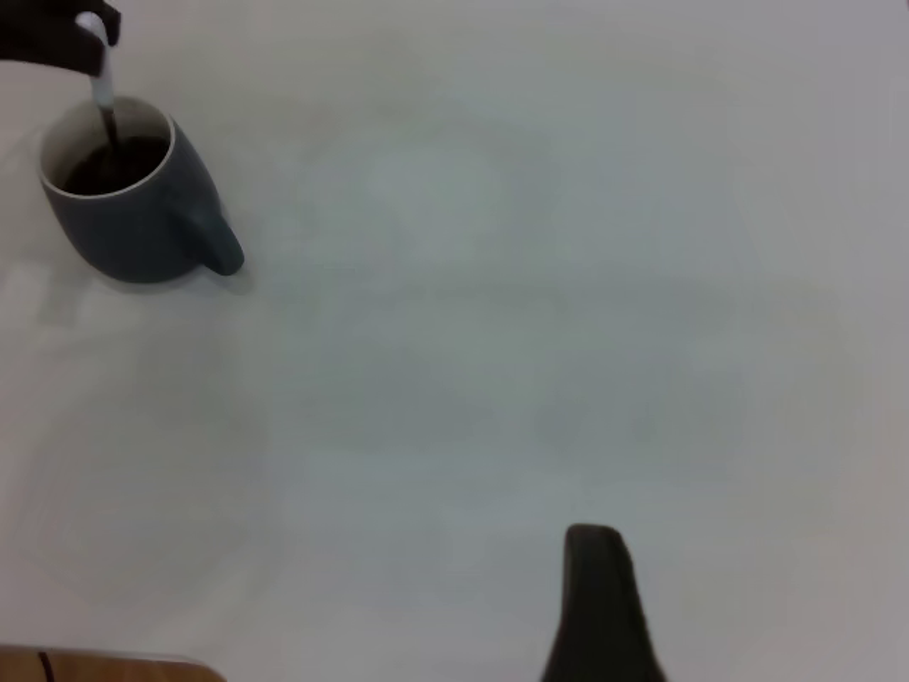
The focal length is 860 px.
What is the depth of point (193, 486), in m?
0.488
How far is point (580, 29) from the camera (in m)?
0.662
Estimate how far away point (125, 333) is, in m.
0.537
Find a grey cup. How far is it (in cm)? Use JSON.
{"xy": [127, 213], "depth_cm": 49.3}
